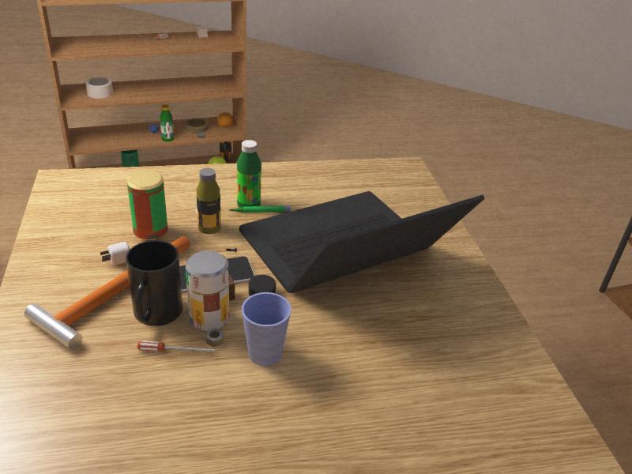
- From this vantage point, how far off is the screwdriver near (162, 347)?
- 966 millimetres.
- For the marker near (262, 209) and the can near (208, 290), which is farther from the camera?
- The marker.
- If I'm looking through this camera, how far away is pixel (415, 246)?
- 1180 millimetres.
